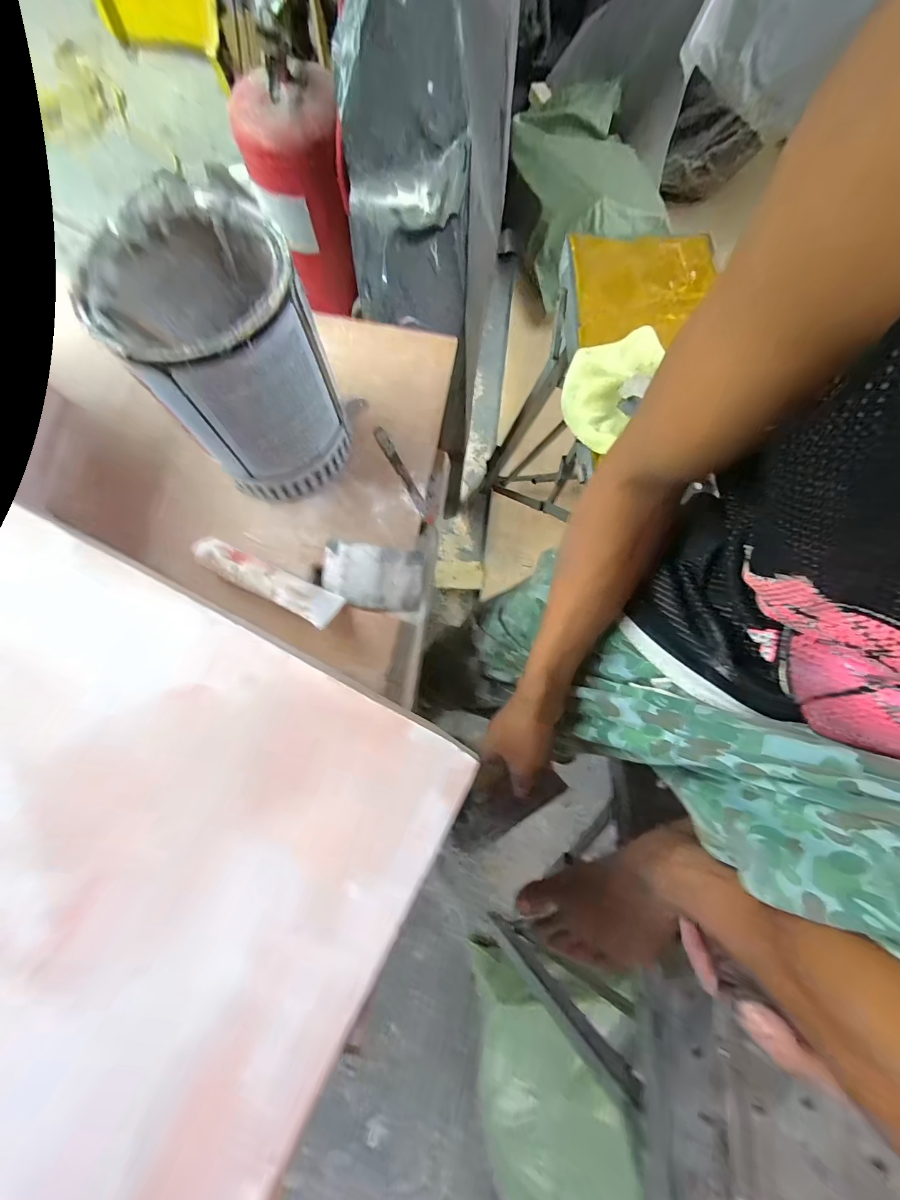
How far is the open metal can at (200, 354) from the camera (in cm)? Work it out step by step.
Edges: (107, 219), (345, 466)
Physical size ≈ 34.5 cm
Size in the image = √((345 - 107)² + (466 - 219)²) = 343 px
Focal length ≈ 410 px
Distance from the camera = focal length × physical size / size in the image = 410 × 34.5 / 343 = 41.2 cm
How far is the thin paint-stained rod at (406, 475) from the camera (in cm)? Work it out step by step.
Edges: (375, 427), (432, 522)
Physical size ≈ 13.7 cm
Size in the image = √((432 - 375)² + (522 - 427)²) = 111 px
Distance from the camera = focal length × physical size / size in the image = 410 × 13.7 / 111 = 50.6 cm
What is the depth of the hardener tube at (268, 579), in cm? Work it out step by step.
Edges: (193, 545), (336, 616)
Physical size ≈ 17.3 cm
Size in the image = √((336 - 193)² + (616 - 545)²) = 160 px
Distance from the camera = focal length × physical size / size in the image = 410 × 17.3 / 160 = 44.3 cm
